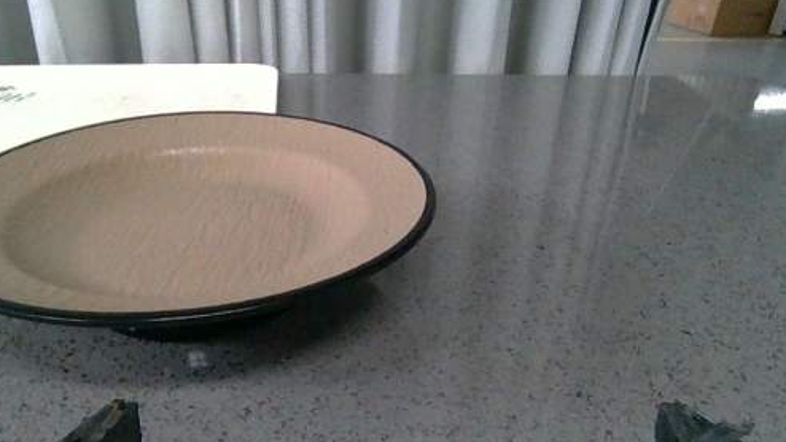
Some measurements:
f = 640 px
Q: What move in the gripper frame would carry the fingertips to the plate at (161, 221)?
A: left 9.5 centimetres; down 6.6 centimetres; forward 21.6 centimetres
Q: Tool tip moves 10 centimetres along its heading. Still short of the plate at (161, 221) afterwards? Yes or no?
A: yes
